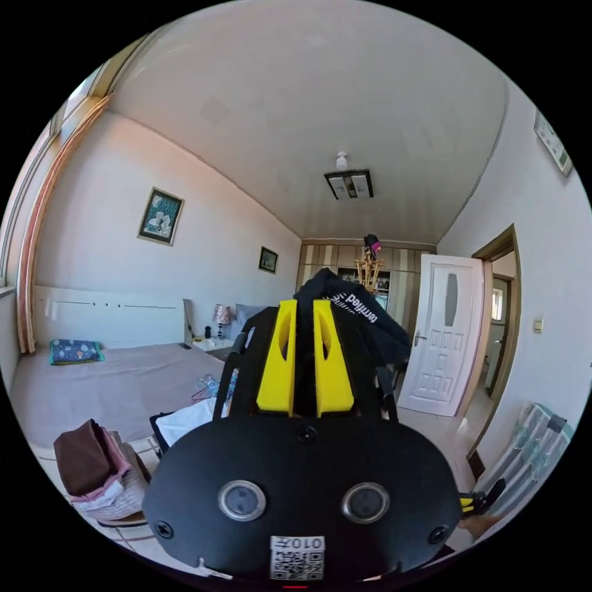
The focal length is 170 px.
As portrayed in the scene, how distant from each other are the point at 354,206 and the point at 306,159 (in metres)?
1.346

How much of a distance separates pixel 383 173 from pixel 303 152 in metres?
1.149

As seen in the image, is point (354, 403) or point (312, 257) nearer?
point (354, 403)

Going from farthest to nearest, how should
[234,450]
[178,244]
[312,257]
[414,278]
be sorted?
[312,257] > [414,278] > [178,244] > [234,450]

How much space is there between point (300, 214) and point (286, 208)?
348 millimetres

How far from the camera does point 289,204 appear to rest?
3.131m

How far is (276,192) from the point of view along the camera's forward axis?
2779 millimetres

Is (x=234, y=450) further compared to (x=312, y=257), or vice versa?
(x=312, y=257)

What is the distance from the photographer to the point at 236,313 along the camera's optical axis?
287.8 centimetres

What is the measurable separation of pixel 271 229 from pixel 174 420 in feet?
12.059

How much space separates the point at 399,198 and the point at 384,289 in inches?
89.59

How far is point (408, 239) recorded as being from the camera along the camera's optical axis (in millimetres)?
3669

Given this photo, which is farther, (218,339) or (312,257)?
(312,257)

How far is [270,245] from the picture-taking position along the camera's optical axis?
142.59 inches

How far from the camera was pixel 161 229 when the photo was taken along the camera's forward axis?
1704mm

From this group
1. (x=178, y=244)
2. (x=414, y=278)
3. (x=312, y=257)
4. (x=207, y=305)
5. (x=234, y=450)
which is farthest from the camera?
(x=312, y=257)

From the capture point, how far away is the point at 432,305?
1946 mm

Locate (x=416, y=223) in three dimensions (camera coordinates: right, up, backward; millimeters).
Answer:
(2491, 1536, -2932)

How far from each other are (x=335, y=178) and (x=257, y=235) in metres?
1.793

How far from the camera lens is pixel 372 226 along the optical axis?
3461mm

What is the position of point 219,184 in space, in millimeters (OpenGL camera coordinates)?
(-1231, 1799, -2304)

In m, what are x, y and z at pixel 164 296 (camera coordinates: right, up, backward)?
(-1.687, 0.007, -1.853)

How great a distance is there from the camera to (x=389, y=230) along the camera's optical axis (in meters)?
3.482
